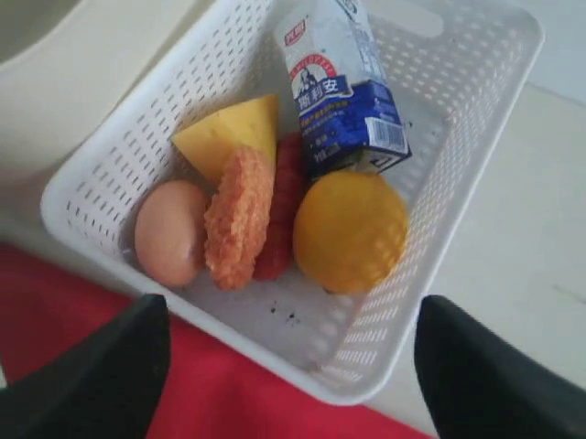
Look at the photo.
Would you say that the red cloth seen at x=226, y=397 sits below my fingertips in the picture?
yes
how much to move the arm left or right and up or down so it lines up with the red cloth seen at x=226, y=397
left 3.2 cm and down 9.1 cm
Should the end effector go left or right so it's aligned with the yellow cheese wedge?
left
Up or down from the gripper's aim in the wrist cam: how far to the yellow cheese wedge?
up 3.0 cm
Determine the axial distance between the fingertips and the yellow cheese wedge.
around 13.6 cm
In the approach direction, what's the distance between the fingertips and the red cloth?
around 7.2 cm
